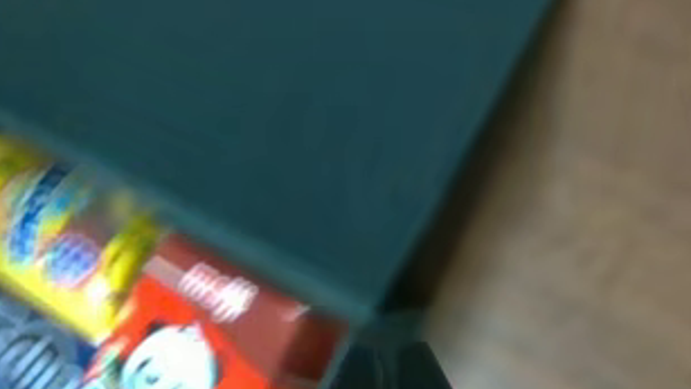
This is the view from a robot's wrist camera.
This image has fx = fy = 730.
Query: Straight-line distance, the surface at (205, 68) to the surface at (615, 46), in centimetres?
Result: Around 15.2 cm, point to point.
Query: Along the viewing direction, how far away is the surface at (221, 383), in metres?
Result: Roughly 0.218 m from the viewpoint.
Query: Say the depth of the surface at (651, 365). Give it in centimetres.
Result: Roughly 25.8 cm from the viewpoint.
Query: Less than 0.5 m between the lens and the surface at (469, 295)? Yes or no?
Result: Yes.
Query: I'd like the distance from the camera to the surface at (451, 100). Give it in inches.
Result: 9.5 in, roughly.
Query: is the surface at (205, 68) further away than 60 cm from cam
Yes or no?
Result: No.
